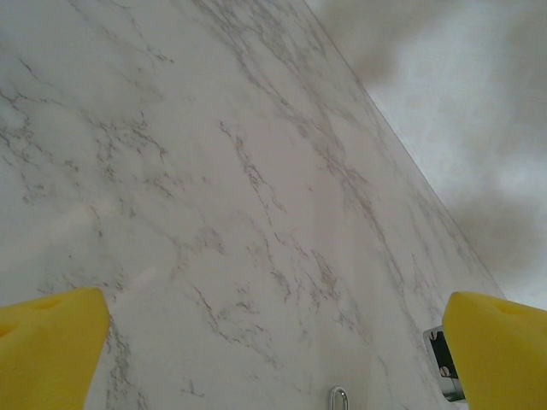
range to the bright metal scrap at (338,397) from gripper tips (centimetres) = 20.7
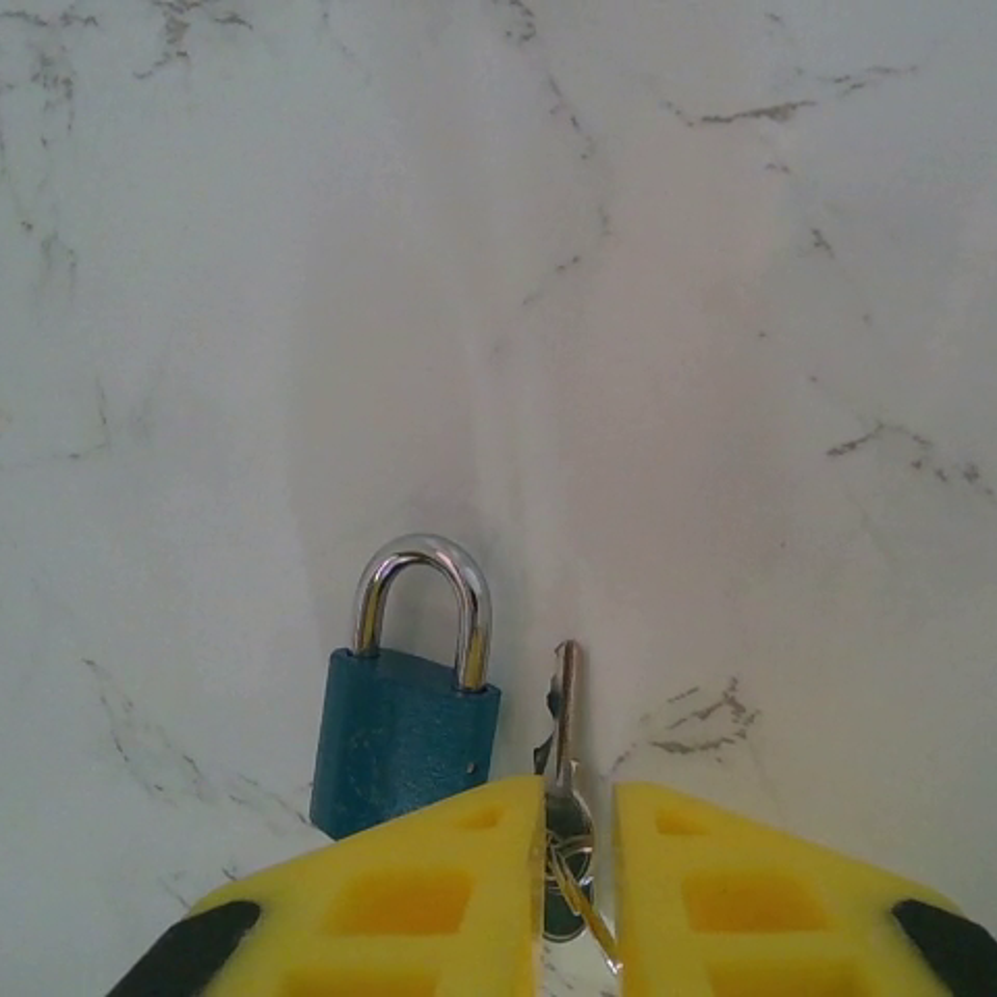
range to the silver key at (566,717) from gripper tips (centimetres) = 1.4
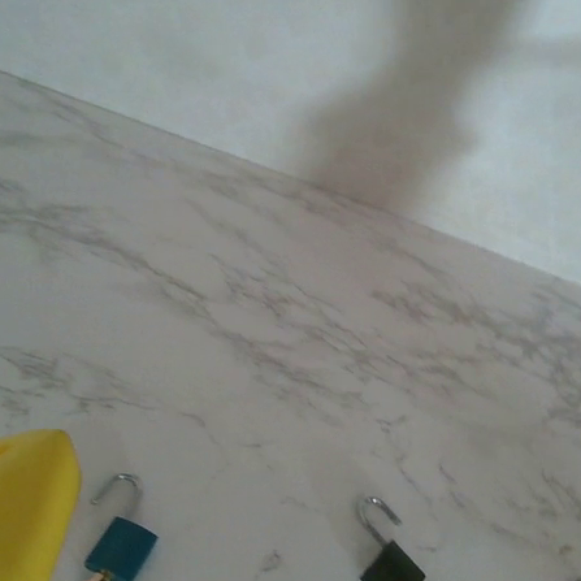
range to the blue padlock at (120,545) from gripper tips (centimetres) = 20.0
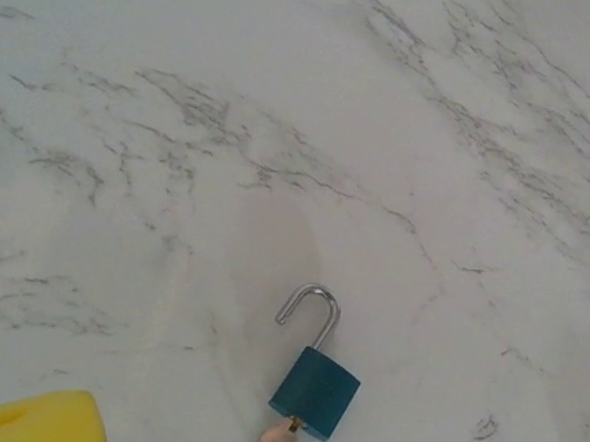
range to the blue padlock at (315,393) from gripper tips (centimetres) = 9.7
